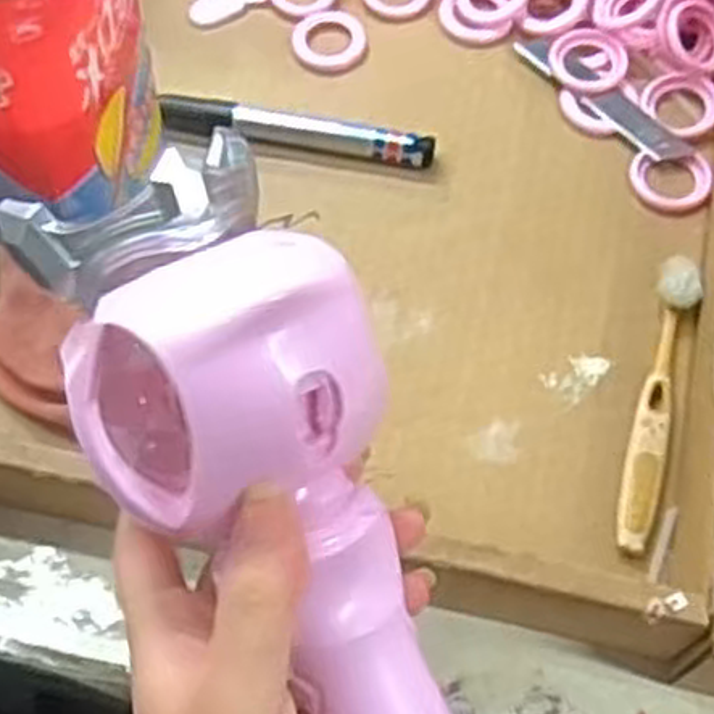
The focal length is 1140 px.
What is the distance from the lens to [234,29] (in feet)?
1.954

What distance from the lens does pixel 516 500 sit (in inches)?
18.63

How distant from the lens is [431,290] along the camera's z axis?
0.523 metres

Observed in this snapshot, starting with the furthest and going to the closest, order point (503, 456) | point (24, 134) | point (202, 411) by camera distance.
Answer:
point (503, 456) → point (24, 134) → point (202, 411)

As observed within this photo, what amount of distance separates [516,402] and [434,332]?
0.159ft

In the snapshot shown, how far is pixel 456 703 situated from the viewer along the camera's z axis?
440mm

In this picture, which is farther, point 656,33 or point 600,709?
point 656,33

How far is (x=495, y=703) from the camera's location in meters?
0.440

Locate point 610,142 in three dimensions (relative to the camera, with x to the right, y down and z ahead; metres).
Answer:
(0.120, -0.102, 0.558)

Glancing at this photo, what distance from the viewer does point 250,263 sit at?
292 millimetres

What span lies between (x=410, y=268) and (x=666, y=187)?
129 millimetres

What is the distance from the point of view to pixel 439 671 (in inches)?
17.55

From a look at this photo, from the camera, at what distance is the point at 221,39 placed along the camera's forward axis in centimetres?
59.3

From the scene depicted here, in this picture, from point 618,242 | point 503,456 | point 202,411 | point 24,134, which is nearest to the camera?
point 202,411

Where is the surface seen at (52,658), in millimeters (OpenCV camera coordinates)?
(-121, 119, 444)

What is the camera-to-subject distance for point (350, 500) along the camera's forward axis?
31.9 centimetres

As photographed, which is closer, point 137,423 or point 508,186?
point 137,423

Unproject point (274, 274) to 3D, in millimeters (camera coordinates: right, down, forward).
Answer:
(-21, -21, 292)

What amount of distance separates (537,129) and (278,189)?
131 mm

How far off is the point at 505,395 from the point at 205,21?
259 millimetres

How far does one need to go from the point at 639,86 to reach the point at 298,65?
168mm

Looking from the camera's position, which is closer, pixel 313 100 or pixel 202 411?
pixel 202 411

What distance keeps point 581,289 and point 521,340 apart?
4.0cm
